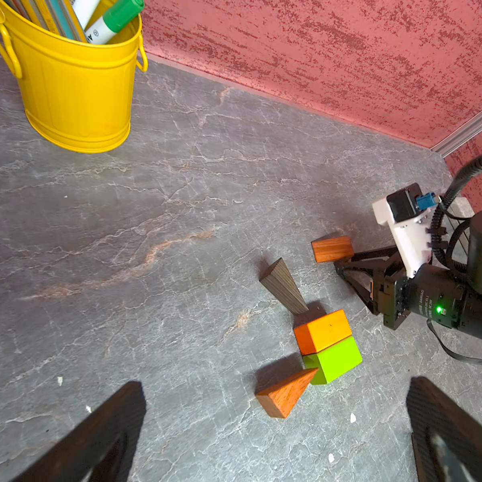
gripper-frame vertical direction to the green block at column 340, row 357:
Down
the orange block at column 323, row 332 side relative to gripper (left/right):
Right
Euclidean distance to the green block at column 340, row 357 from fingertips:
231 mm
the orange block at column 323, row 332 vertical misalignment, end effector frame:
137 mm down
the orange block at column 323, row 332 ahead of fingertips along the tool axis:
165 mm
